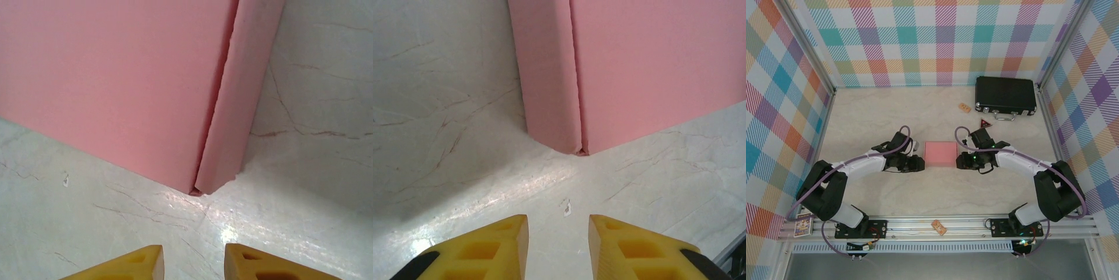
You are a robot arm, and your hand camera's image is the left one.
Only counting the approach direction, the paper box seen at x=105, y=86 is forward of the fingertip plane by 0.042 meters.
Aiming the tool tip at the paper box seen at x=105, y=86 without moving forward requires 0.036 meters to the left and 0.052 meters up.
